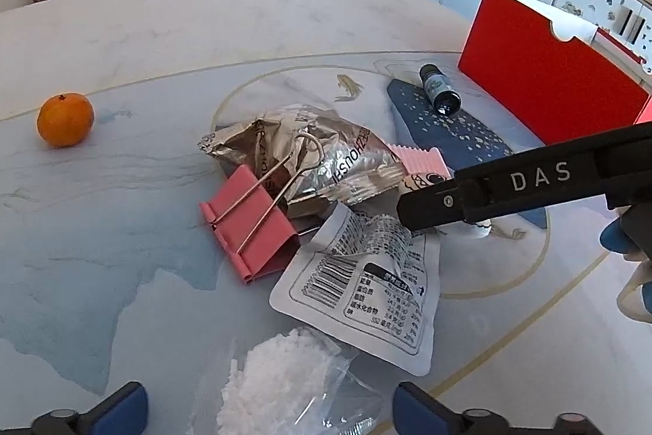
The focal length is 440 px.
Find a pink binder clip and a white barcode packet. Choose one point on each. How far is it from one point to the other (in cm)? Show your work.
Pink binder clip: at (253, 233), depth: about 19.7 cm
White barcode packet: at (363, 283), depth: about 18.1 cm
Offset in the image plane: about 5.2 cm
Depth offset = 19.7 - 18.1 = 1.6 cm
Distance = sqrt(offset in the image plane^2 + depth offset^2) = sqrt(5.2^2 + 1.6^2) = 5.4 cm
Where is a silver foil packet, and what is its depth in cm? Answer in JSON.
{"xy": [357, 168], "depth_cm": 21.8}
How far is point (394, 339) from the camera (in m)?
0.170
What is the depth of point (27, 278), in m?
0.187
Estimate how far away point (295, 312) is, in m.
0.176
